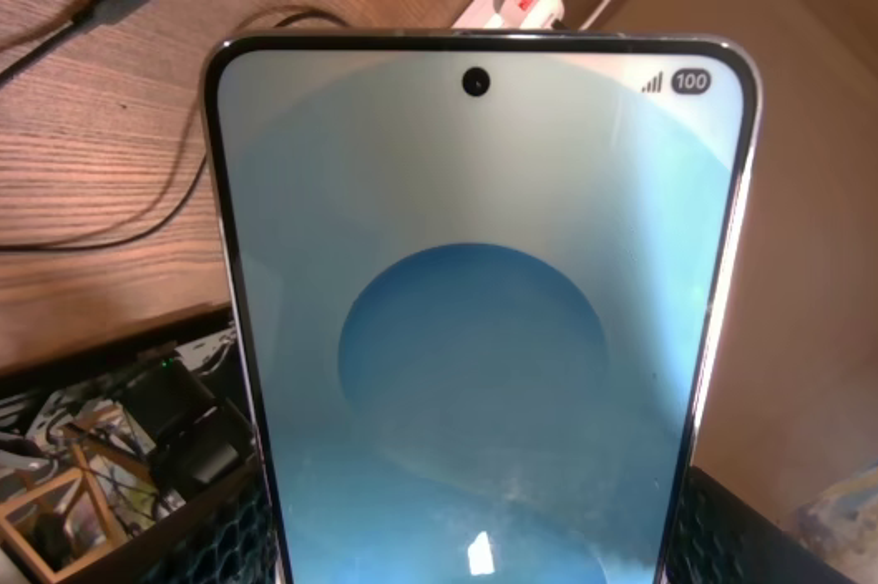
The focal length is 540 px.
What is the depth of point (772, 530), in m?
0.069
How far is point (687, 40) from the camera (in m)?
0.066
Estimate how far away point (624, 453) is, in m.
0.088
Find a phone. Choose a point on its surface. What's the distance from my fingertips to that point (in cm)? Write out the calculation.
Where the fingertips would meet: at (473, 490), depth ≈ 9.5 cm
Phone: at (483, 183), depth ≈ 7.3 cm
Ahead = object depth − fingertip depth = 7.3 − 9.5 = -2.2 cm
Right of the fingertips ≈ 0.2 cm
Down from the fingertips ≈ -5.0 cm
Total distance = √(ahead² + right² + down²) = √((-2.2)² + 0.2² + (-5.0)²) = 5.5 cm
